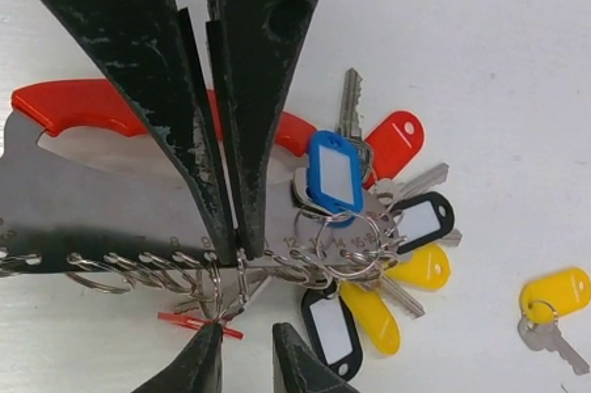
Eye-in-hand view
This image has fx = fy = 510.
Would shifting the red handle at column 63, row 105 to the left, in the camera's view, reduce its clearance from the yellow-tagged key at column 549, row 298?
no
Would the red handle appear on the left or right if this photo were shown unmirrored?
left
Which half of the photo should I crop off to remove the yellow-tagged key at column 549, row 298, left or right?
right
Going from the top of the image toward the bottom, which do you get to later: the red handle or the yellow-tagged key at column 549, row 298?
the yellow-tagged key
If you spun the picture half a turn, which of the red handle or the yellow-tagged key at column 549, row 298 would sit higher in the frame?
the yellow-tagged key
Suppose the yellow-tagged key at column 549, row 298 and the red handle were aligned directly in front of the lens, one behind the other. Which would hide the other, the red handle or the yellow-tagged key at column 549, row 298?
the red handle
